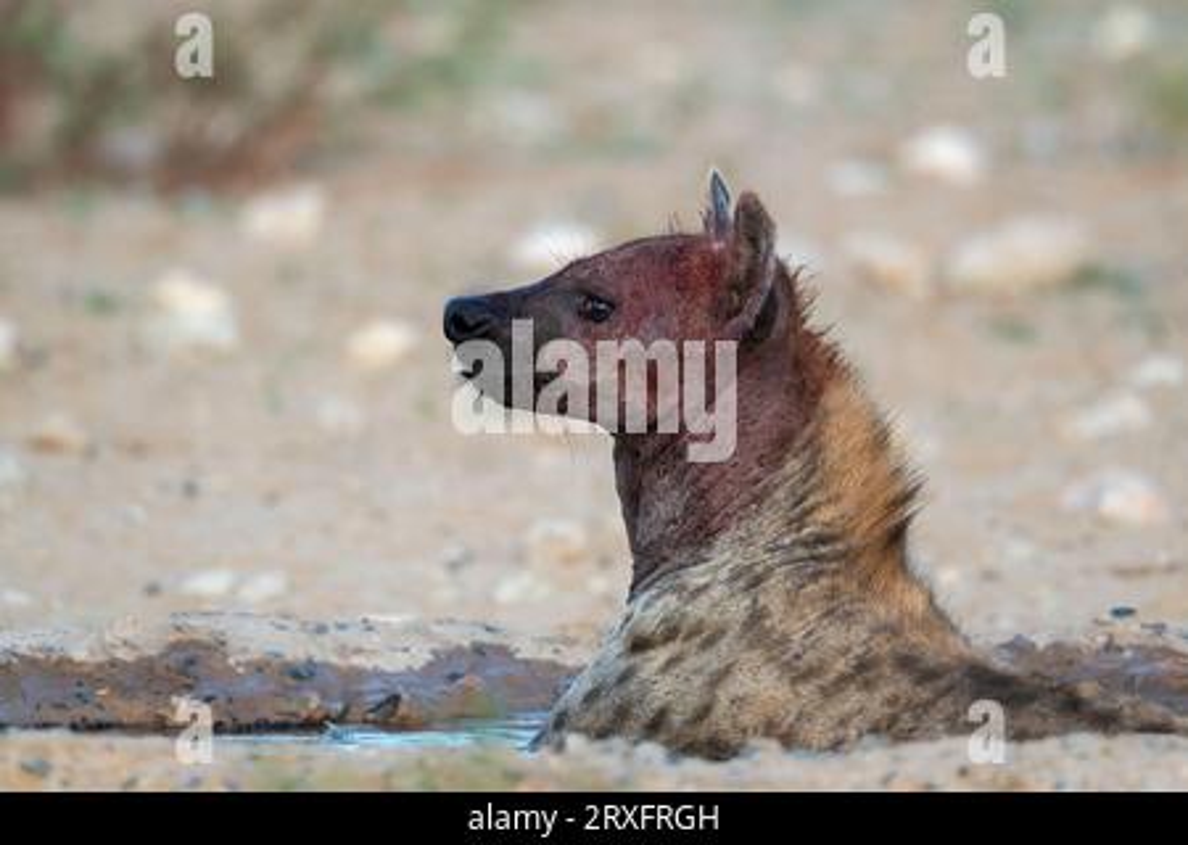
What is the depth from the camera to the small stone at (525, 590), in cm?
840.6
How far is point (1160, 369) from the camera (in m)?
10.758
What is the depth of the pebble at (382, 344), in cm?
1119.5
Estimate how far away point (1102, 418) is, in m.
10.203
